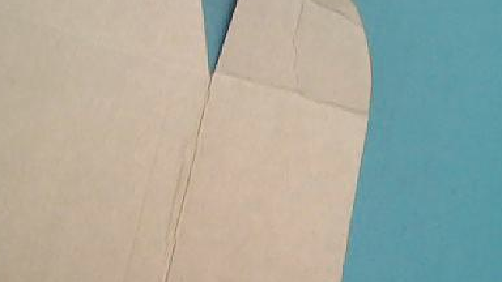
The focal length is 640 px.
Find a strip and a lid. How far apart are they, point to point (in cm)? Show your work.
Strip: pixel (281, 192), depth ≈ 37.7 cm
Lid: pixel (21, 192), depth ≈ 34.9 cm
Offset in the image plane ≈ 14.5 cm
Depth offset = 37.7 - 34.9 = 2.8 cm
Distance = √(offset in the image plane² + depth offset²) = √(14.5² + 2.8²) = 14.8 cm
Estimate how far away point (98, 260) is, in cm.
34.9
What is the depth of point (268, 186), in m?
0.377
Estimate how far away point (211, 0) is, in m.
0.396
